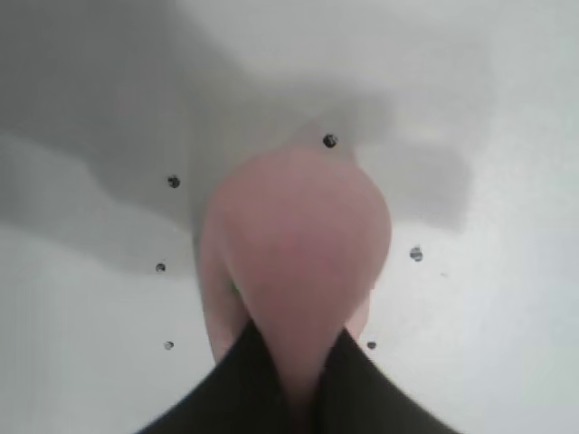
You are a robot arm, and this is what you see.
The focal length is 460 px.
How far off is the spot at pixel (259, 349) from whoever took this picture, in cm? About 8.9cm.
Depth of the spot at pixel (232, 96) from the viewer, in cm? Roughly 12.7cm.
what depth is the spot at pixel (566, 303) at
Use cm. Estimated at 14.4cm.
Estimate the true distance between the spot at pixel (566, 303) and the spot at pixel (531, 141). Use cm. Somewhere around 5.4cm.
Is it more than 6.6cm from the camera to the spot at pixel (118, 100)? yes
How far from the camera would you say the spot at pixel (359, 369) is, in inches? About 3.3in.
